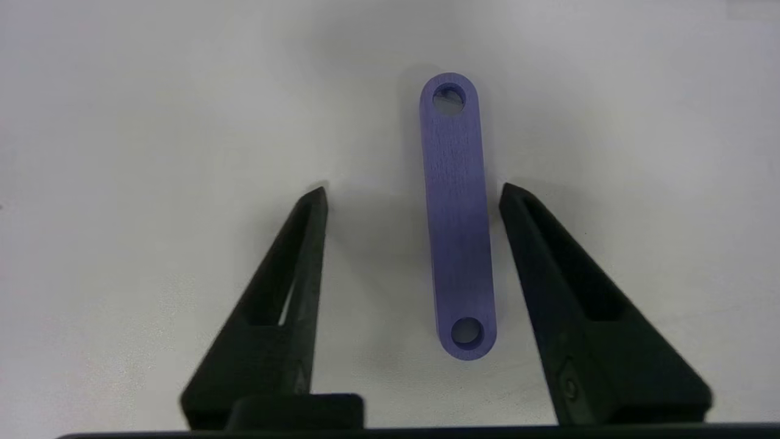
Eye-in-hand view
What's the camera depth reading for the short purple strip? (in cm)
11.4
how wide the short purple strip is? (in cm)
1.7
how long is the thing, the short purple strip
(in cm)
8.4
